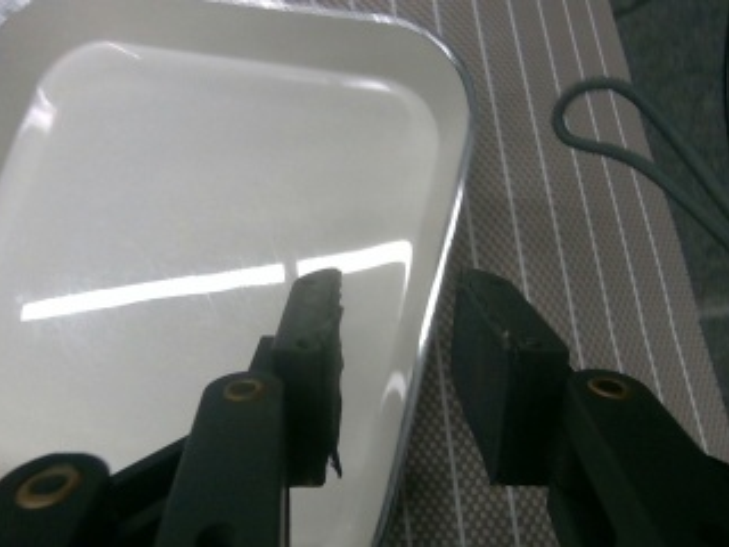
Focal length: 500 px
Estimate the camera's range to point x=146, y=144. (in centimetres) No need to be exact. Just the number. 16
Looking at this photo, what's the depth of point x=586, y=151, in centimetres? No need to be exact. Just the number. 15
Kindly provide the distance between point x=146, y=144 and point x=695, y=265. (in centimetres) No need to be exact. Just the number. 84
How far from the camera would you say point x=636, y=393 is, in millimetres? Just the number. 68
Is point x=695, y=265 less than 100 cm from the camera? yes
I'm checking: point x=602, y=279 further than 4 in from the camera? yes
